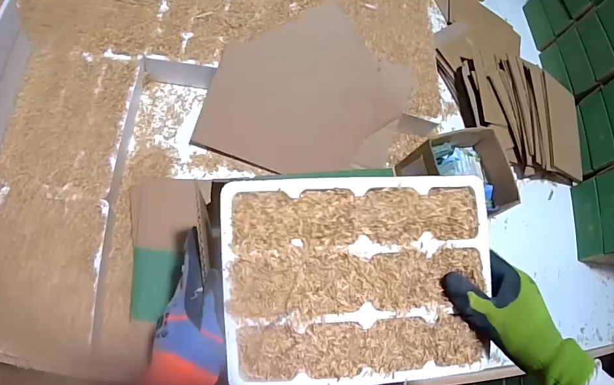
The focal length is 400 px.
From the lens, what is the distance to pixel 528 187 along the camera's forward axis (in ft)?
2.71

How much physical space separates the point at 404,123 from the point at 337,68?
18.4 centimetres

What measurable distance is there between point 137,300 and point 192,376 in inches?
8.93

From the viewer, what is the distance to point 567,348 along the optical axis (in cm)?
27.4

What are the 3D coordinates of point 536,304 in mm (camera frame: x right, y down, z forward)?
(210, 97, 310)

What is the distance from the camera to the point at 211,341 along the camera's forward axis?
0.31 metres

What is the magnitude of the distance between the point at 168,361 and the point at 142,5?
602 mm

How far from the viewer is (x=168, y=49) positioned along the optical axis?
0.61 meters

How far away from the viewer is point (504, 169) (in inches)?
26.07

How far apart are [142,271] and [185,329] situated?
0.730ft

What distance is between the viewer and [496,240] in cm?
75.8

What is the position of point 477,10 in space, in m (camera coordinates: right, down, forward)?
(0.488, -0.512, 0.975)

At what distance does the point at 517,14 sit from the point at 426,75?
2.056 feet

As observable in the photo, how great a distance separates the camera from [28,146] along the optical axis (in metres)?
0.49

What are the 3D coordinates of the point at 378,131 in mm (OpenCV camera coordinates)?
(128, -108, 701)

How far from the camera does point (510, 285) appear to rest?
325 mm

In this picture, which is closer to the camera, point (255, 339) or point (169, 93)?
point (255, 339)

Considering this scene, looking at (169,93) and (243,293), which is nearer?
(243,293)

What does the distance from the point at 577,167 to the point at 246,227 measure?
0.89 m

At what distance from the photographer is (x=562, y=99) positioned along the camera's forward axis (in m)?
0.84
